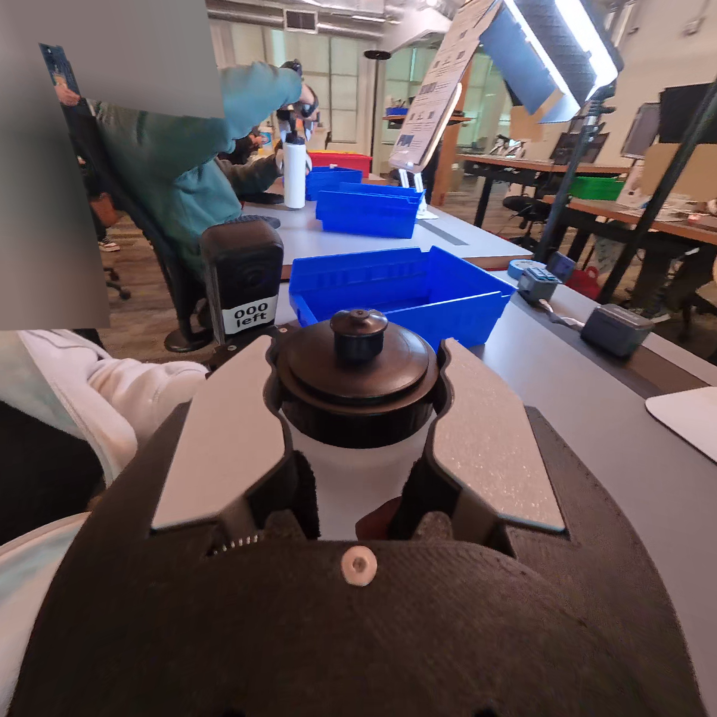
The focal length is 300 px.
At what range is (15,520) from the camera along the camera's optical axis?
0.536 feet

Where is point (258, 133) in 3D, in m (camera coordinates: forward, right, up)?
(2.057, -0.680, 1.536)

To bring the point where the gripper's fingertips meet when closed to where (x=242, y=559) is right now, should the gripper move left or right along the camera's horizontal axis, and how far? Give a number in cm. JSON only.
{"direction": "left", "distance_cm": 1.8}

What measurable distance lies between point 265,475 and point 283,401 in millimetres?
49

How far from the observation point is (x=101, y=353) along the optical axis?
0.368 m

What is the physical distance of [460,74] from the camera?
2.724 ft

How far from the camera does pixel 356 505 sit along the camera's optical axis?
0.908 feet

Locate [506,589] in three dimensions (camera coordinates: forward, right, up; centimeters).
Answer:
(4.8, 2.3, -3.7)

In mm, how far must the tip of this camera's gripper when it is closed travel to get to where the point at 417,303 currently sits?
485

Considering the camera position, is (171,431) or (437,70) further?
(437,70)

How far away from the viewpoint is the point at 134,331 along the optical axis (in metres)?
1.754

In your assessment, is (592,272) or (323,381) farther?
(592,272)

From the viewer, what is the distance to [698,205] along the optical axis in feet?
4.879

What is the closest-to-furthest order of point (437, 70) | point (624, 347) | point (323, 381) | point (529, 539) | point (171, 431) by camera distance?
point (529, 539) < point (171, 431) < point (323, 381) < point (624, 347) < point (437, 70)

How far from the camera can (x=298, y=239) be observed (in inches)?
31.35

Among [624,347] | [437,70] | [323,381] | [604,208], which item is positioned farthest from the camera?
[604,208]

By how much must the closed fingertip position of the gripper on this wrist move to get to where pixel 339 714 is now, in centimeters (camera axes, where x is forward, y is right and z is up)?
(-10.8, -0.1, -5.2)

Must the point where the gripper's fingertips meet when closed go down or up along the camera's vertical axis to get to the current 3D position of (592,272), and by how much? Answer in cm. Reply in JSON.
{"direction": "up", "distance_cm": 54.9}

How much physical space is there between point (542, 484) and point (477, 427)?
0.064 ft

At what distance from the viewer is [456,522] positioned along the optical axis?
68 millimetres

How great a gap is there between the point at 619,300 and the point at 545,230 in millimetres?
2119

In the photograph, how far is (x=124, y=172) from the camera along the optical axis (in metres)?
0.747

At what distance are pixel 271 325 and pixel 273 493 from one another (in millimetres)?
187

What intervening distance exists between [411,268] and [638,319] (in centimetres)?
36.9

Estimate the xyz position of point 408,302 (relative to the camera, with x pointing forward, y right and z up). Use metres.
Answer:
(0.607, 0.101, 0.113)

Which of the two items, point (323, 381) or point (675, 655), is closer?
point (675, 655)

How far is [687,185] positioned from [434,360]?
6.993ft
